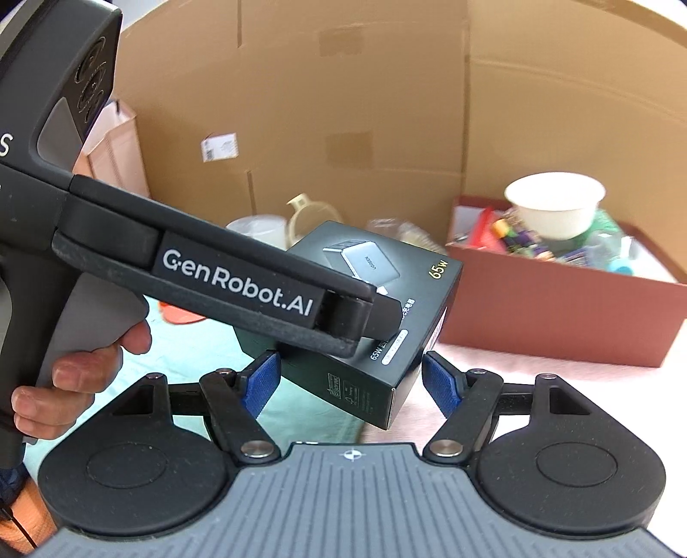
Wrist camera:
What is the distance between the camera and point [609, 361]? No need to be exact.
About 249 mm
Give the depth of point [509, 392] relative to the camera. No need to be exact.
About 83 mm
Measure how far point [482, 143] and point [302, 392] are from each other. No need to be exact.
About 364 mm
Distance, point [416, 326] to point [509, 392]? No need to be exact.
About 50 mm
Range to point [510, 163]? No need to be exact.
About 367 mm
Identify whichever of point [482, 143] and point [416, 326] lies farther from the camera.
Point [482, 143]
In this picture, how far from the camera is point [302, 392]? No need to be exact.
About 261 mm
